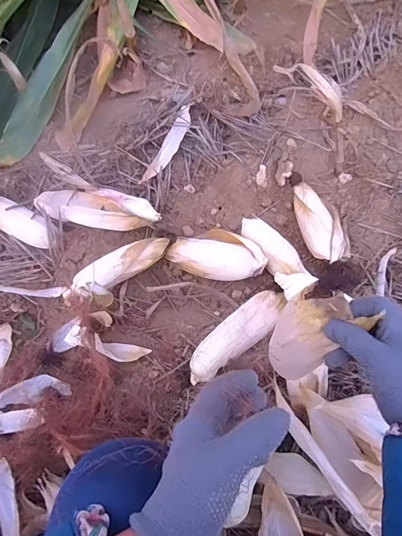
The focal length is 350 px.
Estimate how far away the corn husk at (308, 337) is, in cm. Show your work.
Endpoints: (278, 316), (383, 316)
Physical size ~ 11.5 cm
Size in pixels = 383 - 278 = 105 px
Depth = focal length * physical size / size in pixels = 350 * 11.5 / 105 = 38.3 cm
